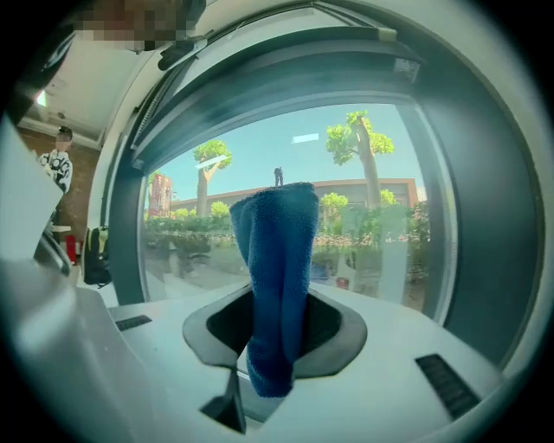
depth excess of point 248,101 over point 305,288 = 131mm
depth excess of point 264,119 over point 242,331 = 177mm
depth excess of point 226,113 over point 321,330 = 165mm
camera depth of the blue cloth at 275,252 = 78mm
Euclidean distance point 282,192 to the blue cloth at 275,252 = 38mm
camera range to point 282,192 = 84mm
point 248,101 to point 226,113 straight line = 59mm
